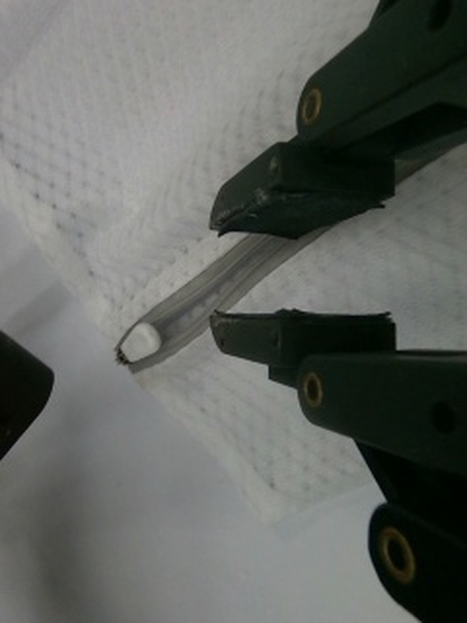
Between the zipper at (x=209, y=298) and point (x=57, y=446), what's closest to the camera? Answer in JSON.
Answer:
{"value": "zipper at (x=209, y=298)"}
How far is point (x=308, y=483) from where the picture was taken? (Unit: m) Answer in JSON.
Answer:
{"value_m": 0.156}
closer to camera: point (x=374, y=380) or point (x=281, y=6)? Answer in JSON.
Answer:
{"value": "point (x=374, y=380)"}
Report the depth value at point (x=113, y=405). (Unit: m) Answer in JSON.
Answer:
{"value_m": 0.179}
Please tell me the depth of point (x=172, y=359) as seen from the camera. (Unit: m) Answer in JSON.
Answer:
{"value_m": 0.157}
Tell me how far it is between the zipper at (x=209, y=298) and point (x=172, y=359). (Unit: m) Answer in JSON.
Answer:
{"value_m": 0.028}
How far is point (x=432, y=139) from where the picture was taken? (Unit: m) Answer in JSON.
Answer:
{"value_m": 0.063}
